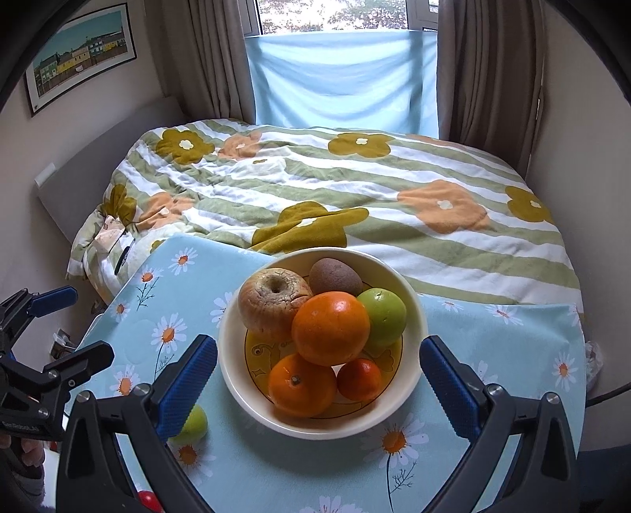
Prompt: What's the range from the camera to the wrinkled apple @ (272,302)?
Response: 7.8 inches.

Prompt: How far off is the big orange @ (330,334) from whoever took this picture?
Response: 6.3 inches.

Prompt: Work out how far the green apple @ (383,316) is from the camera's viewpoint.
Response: 7.7 inches.

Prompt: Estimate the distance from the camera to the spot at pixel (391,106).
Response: 43.1 inches.

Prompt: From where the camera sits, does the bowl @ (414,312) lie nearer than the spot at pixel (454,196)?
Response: Yes.

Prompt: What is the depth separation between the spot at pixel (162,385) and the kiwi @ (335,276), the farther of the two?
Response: 6.9 inches.

